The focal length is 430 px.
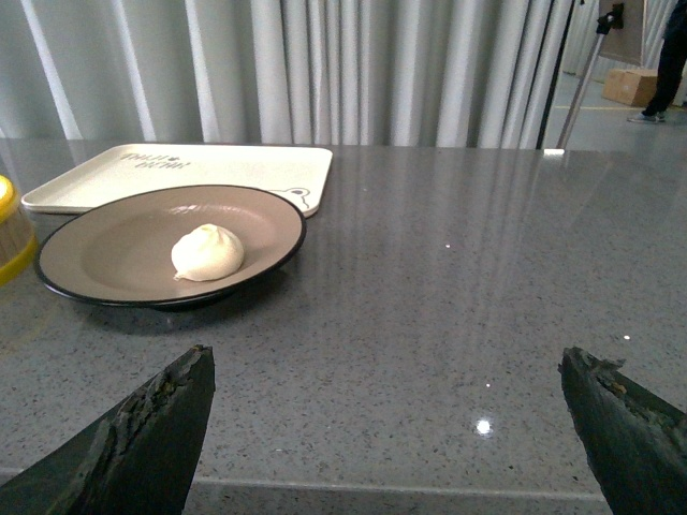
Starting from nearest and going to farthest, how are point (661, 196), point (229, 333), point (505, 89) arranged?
1. point (229, 333)
2. point (661, 196)
3. point (505, 89)

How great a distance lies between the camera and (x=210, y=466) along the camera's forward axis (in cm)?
23.7

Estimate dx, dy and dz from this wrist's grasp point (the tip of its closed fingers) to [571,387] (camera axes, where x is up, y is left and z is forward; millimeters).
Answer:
(-6, -44, -3)

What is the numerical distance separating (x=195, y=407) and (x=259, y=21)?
0.751 metres

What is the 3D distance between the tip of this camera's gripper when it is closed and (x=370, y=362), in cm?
21.4

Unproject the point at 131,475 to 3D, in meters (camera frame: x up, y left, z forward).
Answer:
(-0.034, 0.034, 0.068)

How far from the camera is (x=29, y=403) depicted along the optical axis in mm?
275

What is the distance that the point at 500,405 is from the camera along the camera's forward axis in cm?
27.5

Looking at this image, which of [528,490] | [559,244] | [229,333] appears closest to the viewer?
[528,490]

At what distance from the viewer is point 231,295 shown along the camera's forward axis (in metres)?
0.381

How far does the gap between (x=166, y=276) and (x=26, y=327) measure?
0.376 ft

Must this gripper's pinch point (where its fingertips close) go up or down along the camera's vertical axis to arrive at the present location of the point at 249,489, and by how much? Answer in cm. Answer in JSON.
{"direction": "down", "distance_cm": 9.9}

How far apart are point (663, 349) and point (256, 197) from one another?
0.390 m

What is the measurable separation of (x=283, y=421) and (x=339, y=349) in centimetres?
7.5

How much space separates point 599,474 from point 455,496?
15.7 cm

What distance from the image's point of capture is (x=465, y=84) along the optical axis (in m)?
0.736

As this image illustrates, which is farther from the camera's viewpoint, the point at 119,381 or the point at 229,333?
the point at 229,333

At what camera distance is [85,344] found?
1.062ft

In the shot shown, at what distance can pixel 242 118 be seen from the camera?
0.800 metres

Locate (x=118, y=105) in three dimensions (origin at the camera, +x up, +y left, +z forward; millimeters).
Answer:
(306, 439, 826)

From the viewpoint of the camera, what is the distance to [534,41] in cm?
69.5

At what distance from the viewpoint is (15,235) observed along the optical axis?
1.344 feet

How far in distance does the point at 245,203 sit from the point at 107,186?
0.277 m

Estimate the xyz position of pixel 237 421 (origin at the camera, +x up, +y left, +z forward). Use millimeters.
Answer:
(-98, 66, 263)

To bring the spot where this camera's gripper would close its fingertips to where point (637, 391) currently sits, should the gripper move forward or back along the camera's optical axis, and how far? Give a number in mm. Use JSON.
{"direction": "back", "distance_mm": 19}

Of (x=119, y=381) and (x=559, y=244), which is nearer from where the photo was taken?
(x=119, y=381)

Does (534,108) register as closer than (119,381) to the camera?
No
